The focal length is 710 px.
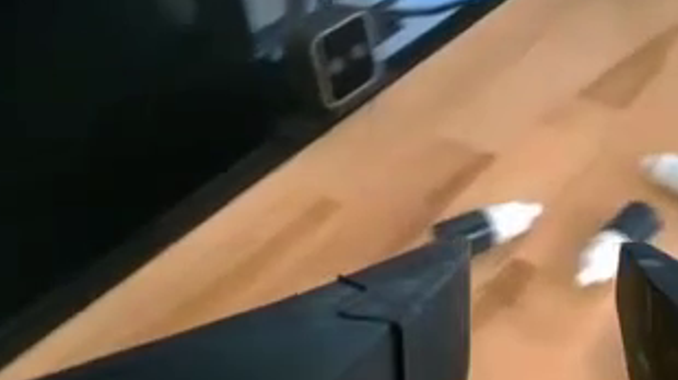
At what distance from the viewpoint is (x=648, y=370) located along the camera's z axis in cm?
8.6

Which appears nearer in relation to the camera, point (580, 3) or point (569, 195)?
point (569, 195)

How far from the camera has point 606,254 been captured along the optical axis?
0.27 metres

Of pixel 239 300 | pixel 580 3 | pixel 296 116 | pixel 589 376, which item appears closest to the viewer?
pixel 589 376

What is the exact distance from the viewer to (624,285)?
0.318ft

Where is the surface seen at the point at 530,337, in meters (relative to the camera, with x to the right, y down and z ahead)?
(0.072, 0.056, 0.262)

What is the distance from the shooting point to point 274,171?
37.0 centimetres

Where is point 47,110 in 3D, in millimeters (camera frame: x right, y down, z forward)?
(-220, -63, 601)

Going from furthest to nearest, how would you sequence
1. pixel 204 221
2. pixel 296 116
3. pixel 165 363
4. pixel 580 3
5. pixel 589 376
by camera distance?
pixel 580 3
pixel 296 116
pixel 204 221
pixel 589 376
pixel 165 363

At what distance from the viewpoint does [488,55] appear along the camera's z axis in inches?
16.53

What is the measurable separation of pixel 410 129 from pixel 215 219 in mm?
107

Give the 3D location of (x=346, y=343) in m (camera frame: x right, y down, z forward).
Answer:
(0.001, 0.014, 0.065)

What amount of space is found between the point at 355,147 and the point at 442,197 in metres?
0.06

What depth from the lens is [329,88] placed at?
0.38 metres

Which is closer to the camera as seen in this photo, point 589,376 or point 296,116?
point 589,376

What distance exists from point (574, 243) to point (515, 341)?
0.06m

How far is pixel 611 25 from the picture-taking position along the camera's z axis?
430 millimetres

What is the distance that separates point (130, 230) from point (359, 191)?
0.10 m

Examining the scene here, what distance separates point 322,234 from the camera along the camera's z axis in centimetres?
32.8

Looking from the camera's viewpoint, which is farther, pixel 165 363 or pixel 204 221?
pixel 204 221

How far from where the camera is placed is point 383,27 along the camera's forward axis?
0.45 m

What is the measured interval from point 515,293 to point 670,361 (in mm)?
204

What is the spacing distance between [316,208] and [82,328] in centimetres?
10.6
